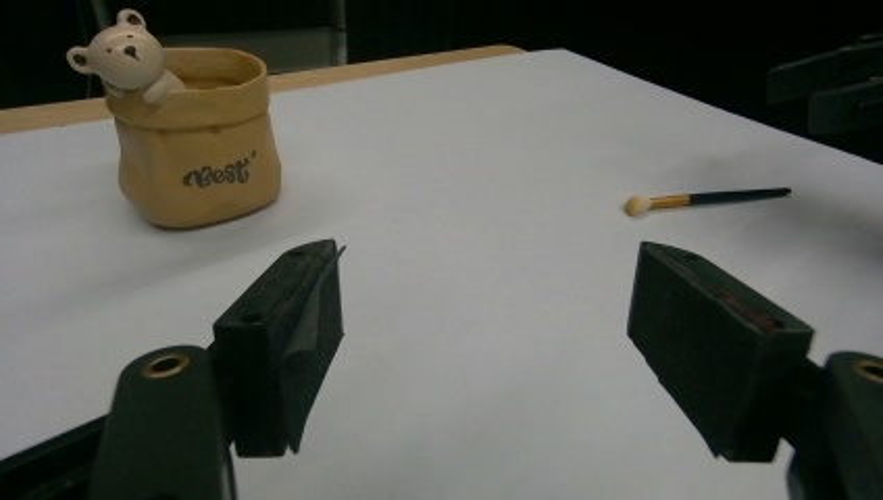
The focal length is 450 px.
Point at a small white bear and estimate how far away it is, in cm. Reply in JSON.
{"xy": [123, 55], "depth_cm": 18.9}
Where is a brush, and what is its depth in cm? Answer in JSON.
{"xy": [638, 203], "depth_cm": 32.1}
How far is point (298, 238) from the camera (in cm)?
25.9
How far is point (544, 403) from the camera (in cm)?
19.3
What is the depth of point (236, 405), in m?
0.07
